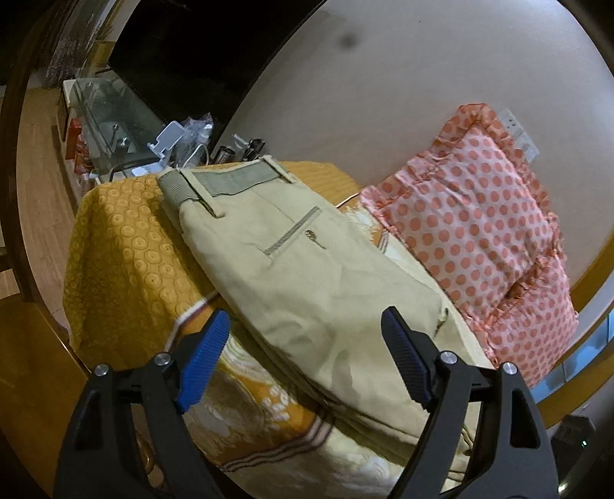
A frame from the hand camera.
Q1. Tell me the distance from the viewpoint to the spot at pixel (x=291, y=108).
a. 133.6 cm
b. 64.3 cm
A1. b

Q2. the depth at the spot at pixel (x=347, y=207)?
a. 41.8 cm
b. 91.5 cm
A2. a

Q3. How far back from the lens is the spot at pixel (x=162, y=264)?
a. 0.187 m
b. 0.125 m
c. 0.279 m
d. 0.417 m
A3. b

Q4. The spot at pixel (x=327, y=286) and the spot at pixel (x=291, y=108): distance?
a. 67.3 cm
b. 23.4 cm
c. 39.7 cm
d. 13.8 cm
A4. a

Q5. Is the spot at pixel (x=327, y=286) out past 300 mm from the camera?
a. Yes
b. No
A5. b

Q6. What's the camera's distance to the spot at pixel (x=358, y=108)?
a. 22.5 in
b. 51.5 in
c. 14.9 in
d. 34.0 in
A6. a

